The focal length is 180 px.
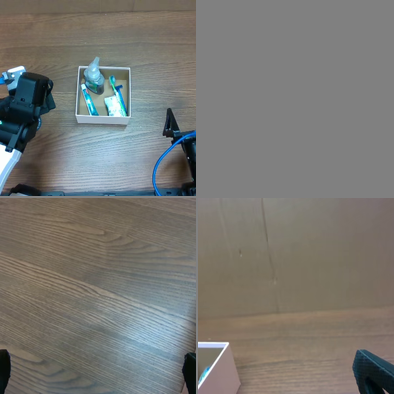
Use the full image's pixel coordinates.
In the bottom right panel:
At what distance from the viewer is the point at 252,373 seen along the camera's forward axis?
385 mm

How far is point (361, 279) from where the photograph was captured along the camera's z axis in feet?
2.016

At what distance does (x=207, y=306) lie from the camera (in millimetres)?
659

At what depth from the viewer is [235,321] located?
0.630 metres

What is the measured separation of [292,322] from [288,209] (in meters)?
0.356

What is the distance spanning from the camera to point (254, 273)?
2.001 ft

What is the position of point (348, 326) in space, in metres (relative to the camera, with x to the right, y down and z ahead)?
(0.148, 0.087, 0.541)

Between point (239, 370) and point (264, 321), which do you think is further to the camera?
point (264, 321)

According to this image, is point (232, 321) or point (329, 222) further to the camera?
point (232, 321)

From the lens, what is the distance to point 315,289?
62.9cm

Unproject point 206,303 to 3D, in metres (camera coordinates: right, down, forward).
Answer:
(-0.353, 0.029, 0.653)

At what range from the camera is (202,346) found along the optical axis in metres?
0.333

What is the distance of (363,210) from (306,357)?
17.31 inches

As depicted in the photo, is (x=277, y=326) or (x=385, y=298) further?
(x=385, y=298)

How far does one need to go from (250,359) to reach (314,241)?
1.309ft

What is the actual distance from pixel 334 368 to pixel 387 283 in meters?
0.365

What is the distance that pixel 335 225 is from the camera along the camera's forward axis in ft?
1.819

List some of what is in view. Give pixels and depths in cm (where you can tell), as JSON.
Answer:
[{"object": "cardboard wall", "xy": [269, 252], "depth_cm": 58.3}, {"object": "box", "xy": [212, 359]}]
